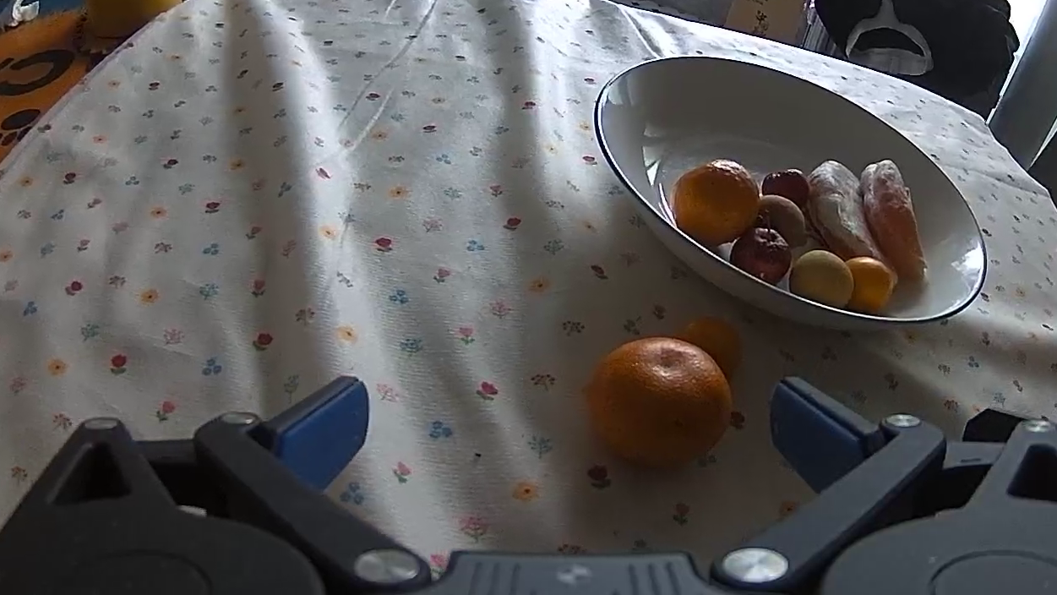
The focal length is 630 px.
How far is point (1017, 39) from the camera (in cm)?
105.0
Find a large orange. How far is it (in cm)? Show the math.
Location: (657, 401)
Edge pixels: (587, 402), (731, 402)
Span in pixels = 731 - 587 = 144 px
Real span ≈ 4.4 cm
Depth = focal length · real span / span in pixels = 630 · 4.4 / 144 = 19.2 cm
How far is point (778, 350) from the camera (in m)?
0.241
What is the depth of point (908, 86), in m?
0.533
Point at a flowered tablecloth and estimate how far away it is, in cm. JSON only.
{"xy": [258, 210], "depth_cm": 24.3}
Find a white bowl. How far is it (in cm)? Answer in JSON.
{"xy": [698, 92], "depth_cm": 34.3}
